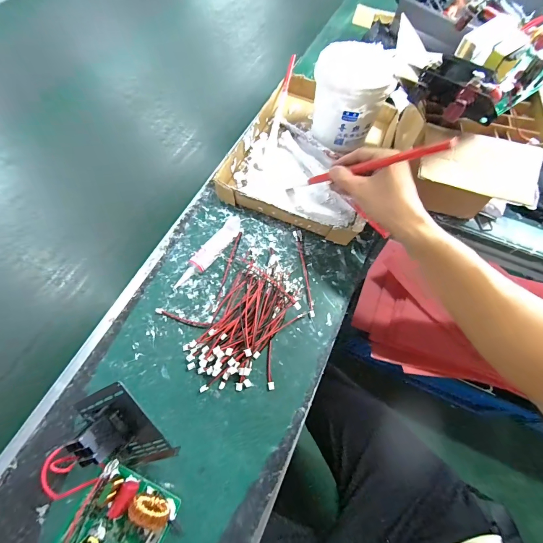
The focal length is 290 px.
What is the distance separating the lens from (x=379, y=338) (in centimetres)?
85.5

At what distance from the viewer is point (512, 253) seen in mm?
458

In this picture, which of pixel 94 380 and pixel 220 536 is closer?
pixel 220 536

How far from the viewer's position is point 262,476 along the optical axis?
1.036 ft

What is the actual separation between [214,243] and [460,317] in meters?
0.32

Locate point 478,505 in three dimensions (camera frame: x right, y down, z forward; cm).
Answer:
(30.5, 34.5, 42.7)

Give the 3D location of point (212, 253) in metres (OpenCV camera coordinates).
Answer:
(-0.084, -0.025, 0.411)

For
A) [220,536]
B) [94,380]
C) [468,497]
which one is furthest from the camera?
[468,497]

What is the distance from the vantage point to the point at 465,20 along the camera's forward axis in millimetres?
505

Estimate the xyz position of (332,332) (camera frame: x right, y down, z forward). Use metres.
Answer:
(0.081, 0.081, 0.383)

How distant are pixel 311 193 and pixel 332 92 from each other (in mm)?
147

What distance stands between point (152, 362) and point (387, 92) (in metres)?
0.50

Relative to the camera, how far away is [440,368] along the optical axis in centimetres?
78.8

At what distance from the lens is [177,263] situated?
422 millimetres

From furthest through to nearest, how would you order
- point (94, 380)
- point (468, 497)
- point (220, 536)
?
point (468, 497) > point (94, 380) > point (220, 536)

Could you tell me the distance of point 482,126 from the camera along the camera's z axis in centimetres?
35.3

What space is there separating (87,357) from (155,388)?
3.98 inches

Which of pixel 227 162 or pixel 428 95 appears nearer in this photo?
pixel 428 95

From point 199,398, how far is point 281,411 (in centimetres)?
9.8

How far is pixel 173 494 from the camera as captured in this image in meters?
0.30

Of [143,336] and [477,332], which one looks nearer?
[477,332]

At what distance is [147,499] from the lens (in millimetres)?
284

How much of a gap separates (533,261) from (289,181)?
1.334 ft
